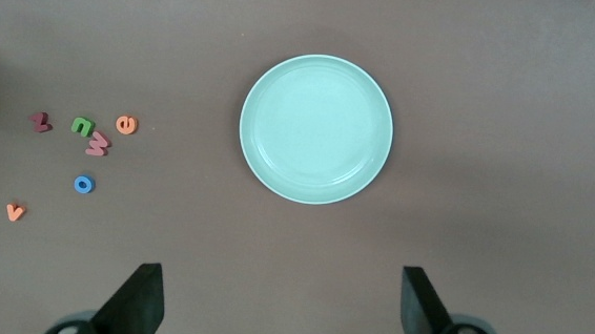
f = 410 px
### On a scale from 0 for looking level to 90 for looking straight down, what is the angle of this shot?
73°.

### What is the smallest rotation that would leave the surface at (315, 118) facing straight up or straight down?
2°.

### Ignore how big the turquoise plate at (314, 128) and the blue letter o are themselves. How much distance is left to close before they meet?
0.224 m.

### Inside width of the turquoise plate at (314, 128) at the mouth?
0.190 m.

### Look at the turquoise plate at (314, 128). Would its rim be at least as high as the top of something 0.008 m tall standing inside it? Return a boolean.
True

